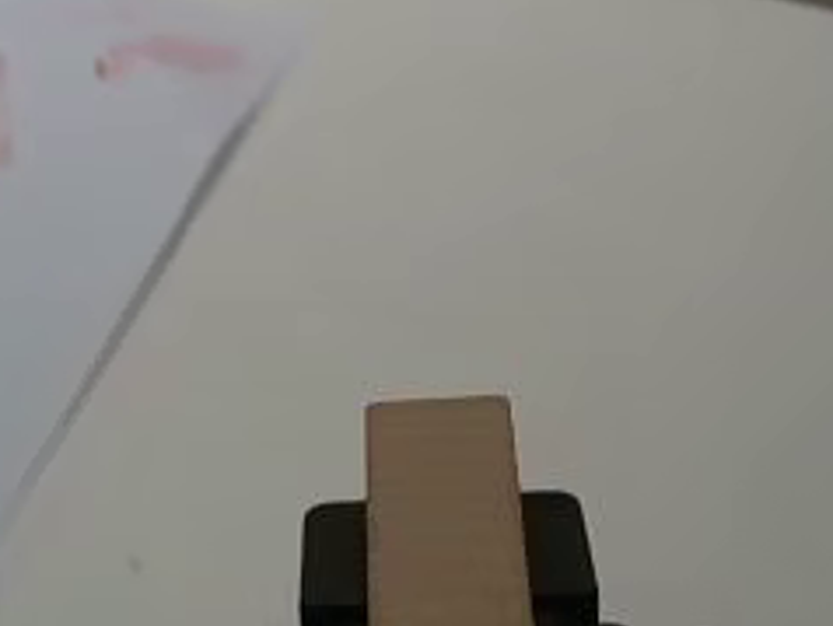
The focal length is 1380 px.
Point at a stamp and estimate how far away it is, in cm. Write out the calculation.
Pixel: (446, 610)
Opposite edges: (369, 612), (530, 605)
Size in the image = √((530 - 369)² + (612 - 605)²) = 161 px
Actual size ≈ 1.7 cm
Distance from the camera = focal length × actual size / size in the image = 1380 × 1.7 / 161 = 14.6 cm
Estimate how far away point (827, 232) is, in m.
0.33
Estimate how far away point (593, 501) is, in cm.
26.7
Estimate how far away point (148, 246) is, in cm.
30.1
